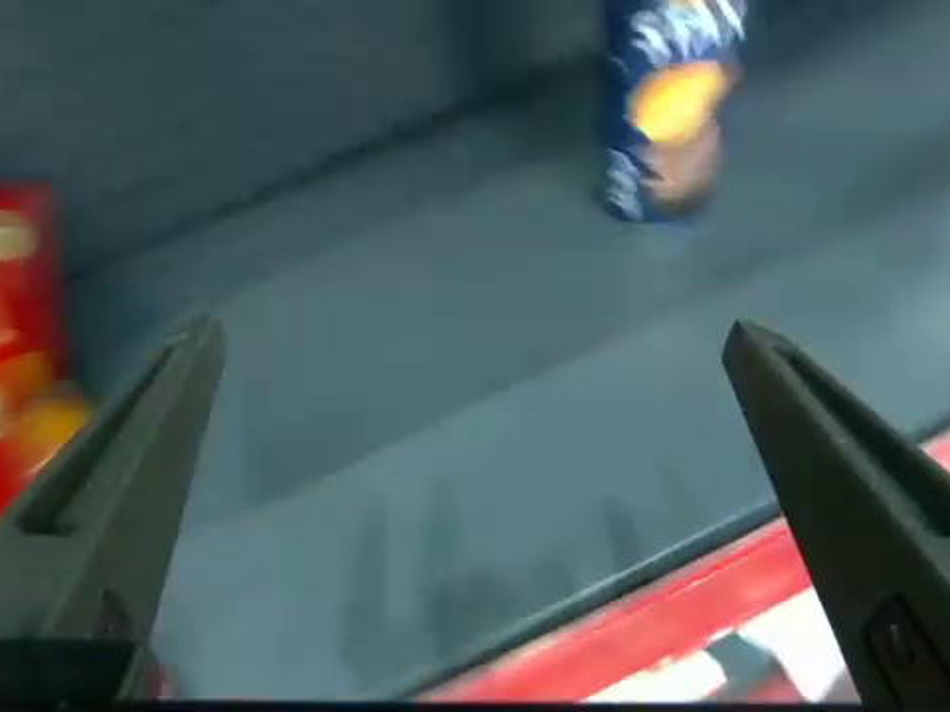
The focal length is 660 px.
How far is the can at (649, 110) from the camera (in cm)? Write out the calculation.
Actual span ≈ 5.7 cm
Edges: (606, 110), (717, 110)
Span in pixels = 717 - 606 = 111 px
Distance from the camera = focal length * actual span / span in pixels = 660 * 5.7 / 111 = 33.9 cm
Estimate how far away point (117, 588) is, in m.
0.084
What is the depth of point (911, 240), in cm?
36.1
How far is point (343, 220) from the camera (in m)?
0.438
